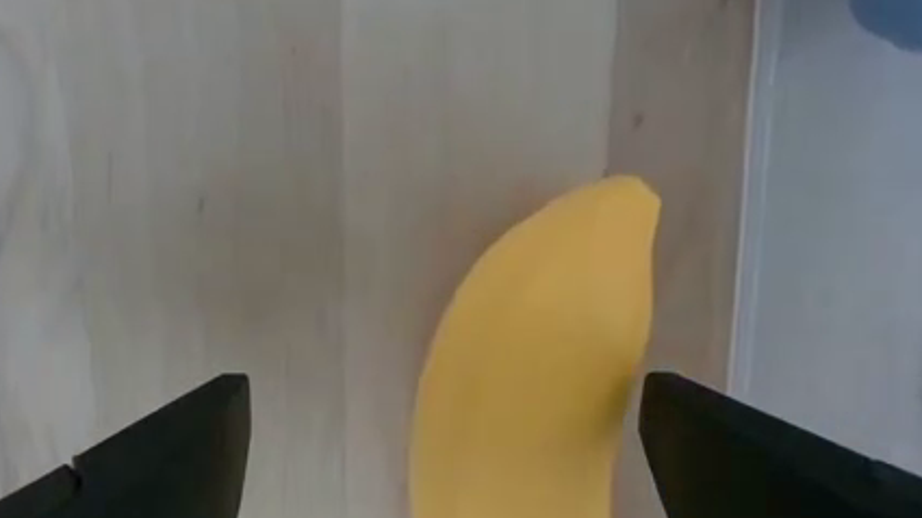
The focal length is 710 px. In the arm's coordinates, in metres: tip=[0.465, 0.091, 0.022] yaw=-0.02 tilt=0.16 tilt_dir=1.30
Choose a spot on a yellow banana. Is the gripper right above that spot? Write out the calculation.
Yellow banana: pixel (536, 356)
Where the gripper would land: (454, 410)
Gap right in the image ~ 0.011 m
Gap up in the image ~ 0.009 m
Image right, in the arm's axes = (cos(yaw), sin(yaw)) = (cos(-0.02), sin(-0.02)) = (1.000, -0.020)
Image up, in the arm's axes = (-sin(yaw), cos(yaw)) = (0.020, 1.000)
Move = gap right * image right + gap up * image up = 0.011 * (1.000, -0.020) + 0.009 * (0.020, 1.000) = (0.011, 0.009) m
Target = tip + move = (0.465, 0.091) + (0.011, 0.009) = (0.476, 0.100) m
Length of the move = sqrt(0.011**2 + 0.009**2) = 0.014 m
Lined up (within 0.02 m)? 0.014 < 0.02, so yes
